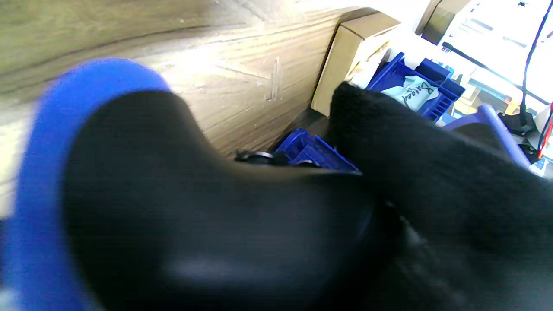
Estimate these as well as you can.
[request] Camera distance of the spot at (115, 27)? Measure in inches. Reply in plain English.
[reply] Maybe 4 in.
[request] Camera distance of the spot at (358, 20)? Measure in inches. Reply in plain English.
[reply] Maybe 10 in.
[request] Camera distance of the spot at (468, 109)? Measure in inches. Reply in plain English.
[reply] Maybe 35 in.
[request] Camera distance of the spot at (388, 59)? Measure in inches. Reply in plain English.
[reply] Maybe 18 in.
[request] Camera distance of the spot at (317, 65)? Measure in inches. Reply in plain English.
[reply] Maybe 10 in.
